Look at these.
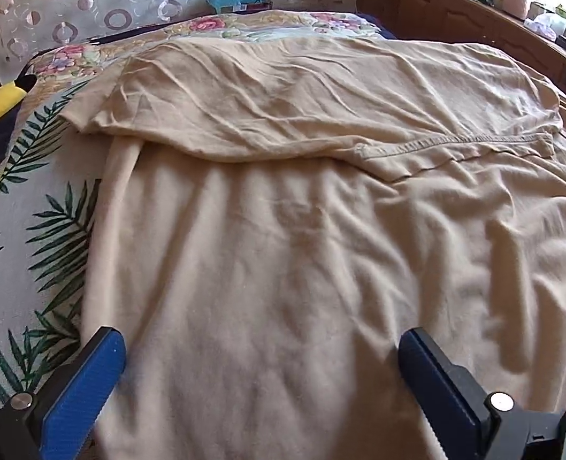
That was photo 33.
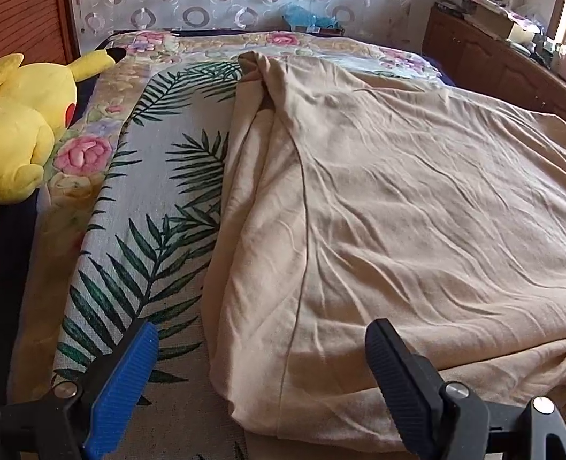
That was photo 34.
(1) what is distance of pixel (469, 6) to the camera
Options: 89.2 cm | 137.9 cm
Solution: 137.9 cm
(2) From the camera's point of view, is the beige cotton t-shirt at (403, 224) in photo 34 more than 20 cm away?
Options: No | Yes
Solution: No
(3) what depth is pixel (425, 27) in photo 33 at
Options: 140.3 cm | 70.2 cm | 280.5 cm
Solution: 140.3 cm
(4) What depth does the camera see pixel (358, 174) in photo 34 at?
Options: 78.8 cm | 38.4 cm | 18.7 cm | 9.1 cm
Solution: 18.7 cm
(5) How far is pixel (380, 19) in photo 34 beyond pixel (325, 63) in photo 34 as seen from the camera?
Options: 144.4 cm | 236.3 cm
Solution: 144.4 cm
